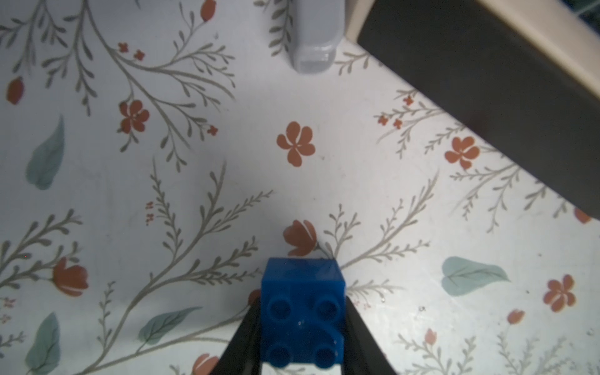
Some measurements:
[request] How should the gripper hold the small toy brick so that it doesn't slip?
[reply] Grip it squarely by two opposite flat sides with steady, moderate pressure.
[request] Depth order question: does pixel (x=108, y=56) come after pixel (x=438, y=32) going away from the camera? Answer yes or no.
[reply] yes
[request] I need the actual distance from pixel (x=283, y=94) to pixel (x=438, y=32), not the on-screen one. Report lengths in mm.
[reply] 56 mm
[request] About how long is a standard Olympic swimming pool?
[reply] 50 metres
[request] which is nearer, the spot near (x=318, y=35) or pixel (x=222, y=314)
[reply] the spot near (x=318, y=35)
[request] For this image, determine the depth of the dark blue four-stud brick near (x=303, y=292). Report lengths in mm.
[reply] 78 mm
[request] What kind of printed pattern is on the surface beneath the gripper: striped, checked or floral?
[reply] Floral
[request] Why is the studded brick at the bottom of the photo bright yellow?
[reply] It isn't yellow; the studded brick is blue.
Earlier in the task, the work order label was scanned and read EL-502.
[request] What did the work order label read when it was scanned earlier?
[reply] The work order label read EL-502.
